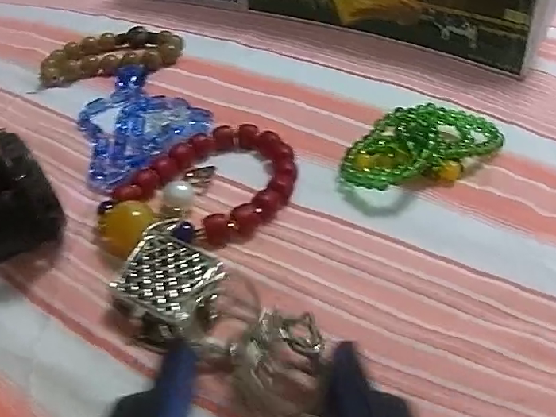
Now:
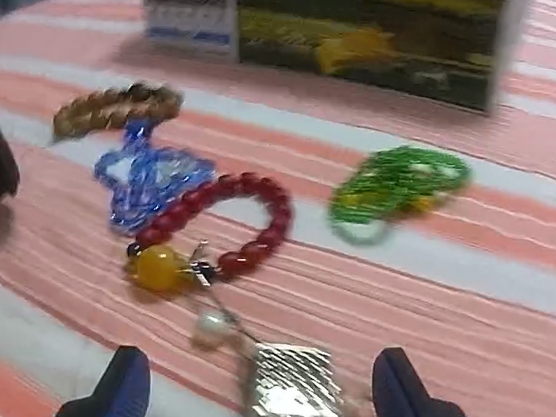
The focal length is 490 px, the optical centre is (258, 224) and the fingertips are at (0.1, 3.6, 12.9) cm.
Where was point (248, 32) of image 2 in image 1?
out of view
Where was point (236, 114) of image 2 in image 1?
[241, 63]
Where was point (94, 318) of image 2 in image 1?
[55, 291]
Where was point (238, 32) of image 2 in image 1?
out of view
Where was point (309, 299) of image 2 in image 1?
[308, 276]
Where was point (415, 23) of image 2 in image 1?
out of view
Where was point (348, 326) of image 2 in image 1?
[353, 313]
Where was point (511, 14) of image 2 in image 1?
out of view
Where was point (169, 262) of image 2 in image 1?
[144, 222]
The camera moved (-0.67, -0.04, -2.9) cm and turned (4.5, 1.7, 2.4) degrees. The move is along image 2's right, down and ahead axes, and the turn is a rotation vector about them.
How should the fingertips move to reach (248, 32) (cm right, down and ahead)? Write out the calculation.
Match in image 1: out of view, so can't triangulate
Depth ≈ 33.0 cm
Right of the camera ≈ -0.7 cm
Down from the camera ≈ -13.7 cm
Offset = (right, down, depth) - fingertips = (-0.7, -13.7, 33.0) - (0.1, 3.6, 12.9) = (-0.8, -17.3, 20.1) cm
Between the fingers? no
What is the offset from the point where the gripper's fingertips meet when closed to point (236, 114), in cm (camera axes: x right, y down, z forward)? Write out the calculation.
Match in image 1: (241, 63)
Lens distortion: small
Without the rotation = (241, 63) rotated by (-4.5, -1.7, -2.4) degrees = (221, 106)
Shift in x = 221 - 236 = -15 px
Pixels from centre = 221 - 258 = -37 px
Depth = (focal length * move right - pixels from centre * move ahead) / shift = (490 * (-0.67) - (-37) * (-2.9)) / (-15) = (-328.3 - 107.3) / (-15) = -435.6 / (-15) = 29.0 cm
Right of the camera = (x - centre x) * depth / focal length = (236 - 258) * 29.0 / 490 = -1.3 cm
Down from the camera = (y - centre y) * depth / focal length = (114 - 224) * 29.0 / 490 = -6.5 cm
Offset = (right, down, depth) - fingertips = (-1.3, -6.5, 29.0) - (0.1, 3.6, 12.9) = (-1.4, -10.1, 16.1) cm
Between the fingers? no
